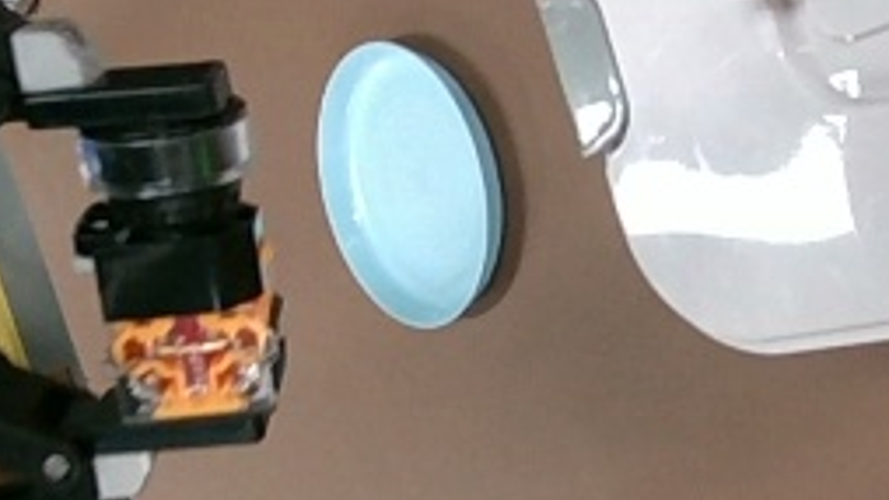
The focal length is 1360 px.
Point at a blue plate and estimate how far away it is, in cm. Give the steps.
Pixel: (411, 169)
Opposite edges: (370, 43), (450, 322)
Apparent span = √((450 − 370)² + (322 − 43)²) = 290 px
Physical span ≈ 18.5 cm
Depth = focal length × physical span ÷ apparent span = 1360 × 18.5 ÷ 290 = 86.8 cm
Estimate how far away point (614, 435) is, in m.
0.79
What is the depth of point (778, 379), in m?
0.68
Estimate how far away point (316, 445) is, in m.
1.07
